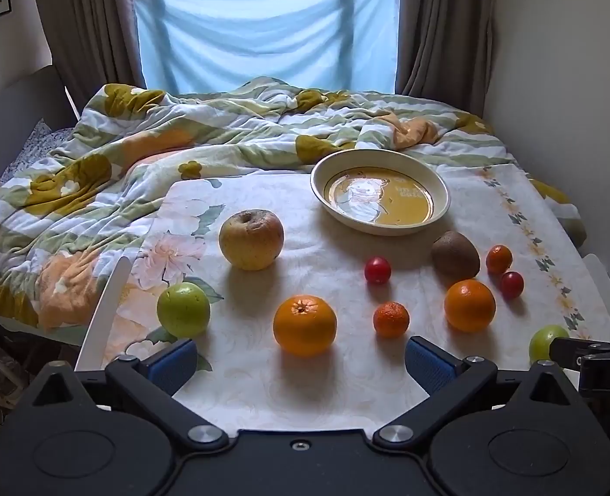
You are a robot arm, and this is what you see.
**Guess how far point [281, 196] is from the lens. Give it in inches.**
19in

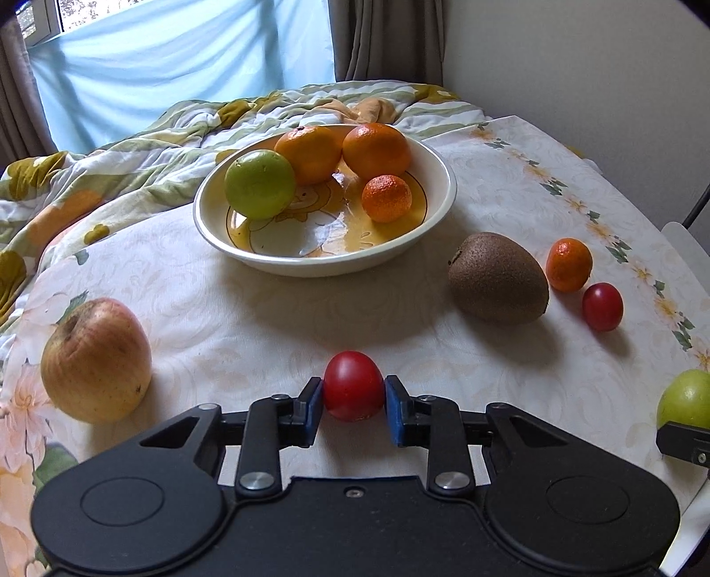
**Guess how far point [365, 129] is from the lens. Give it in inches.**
10in

